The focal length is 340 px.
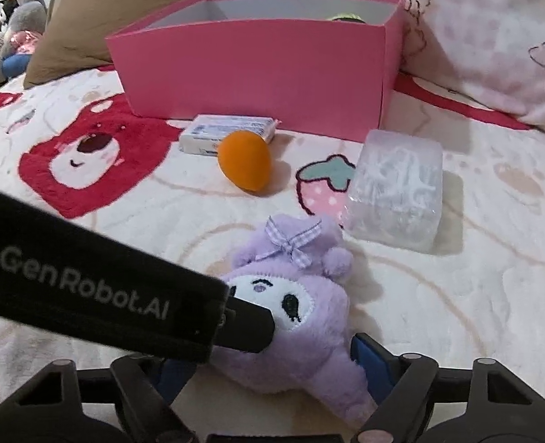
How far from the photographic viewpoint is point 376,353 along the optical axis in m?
0.108

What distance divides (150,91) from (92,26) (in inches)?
15.81

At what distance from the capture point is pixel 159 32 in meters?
0.277

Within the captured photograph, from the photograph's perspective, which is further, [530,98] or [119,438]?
[530,98]

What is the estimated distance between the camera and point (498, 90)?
317 mm

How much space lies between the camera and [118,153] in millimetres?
320

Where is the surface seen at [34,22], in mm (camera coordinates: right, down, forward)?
(-903, -807, 906)

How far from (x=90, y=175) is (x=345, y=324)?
0.929ft

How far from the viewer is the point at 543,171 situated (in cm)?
24.4

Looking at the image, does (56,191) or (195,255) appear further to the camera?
(56,191)

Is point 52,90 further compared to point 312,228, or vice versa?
point 52,90

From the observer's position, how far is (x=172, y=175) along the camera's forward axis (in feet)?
0.931

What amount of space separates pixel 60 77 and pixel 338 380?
2.607 feet

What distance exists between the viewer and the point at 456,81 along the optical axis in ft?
1.153

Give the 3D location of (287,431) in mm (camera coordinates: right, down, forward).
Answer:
(6, 90, 128)

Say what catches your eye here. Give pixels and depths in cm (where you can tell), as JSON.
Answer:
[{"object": "clear plastic case", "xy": [394, 189]}, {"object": "orange egg-shaped sponge", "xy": [243, 166], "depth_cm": 24.6}, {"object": "small white packet", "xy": [226, 131]}, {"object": "pink box", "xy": [257, 70], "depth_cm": 27.6}]

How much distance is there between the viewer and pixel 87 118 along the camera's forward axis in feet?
1.330

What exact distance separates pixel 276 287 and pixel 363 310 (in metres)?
0.062
